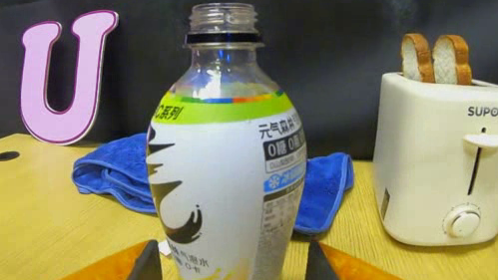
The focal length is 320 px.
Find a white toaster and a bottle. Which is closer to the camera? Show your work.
White toaster: pixel (450, 125), depth: about 22.4 cm
Bottle: pixel (224, 135), depth: about 10.8 cm
Compare the depths: 10.8 < 22.4
Answer: bottle
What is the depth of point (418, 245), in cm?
26.9
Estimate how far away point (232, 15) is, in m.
0.118
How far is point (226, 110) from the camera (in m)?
0.110
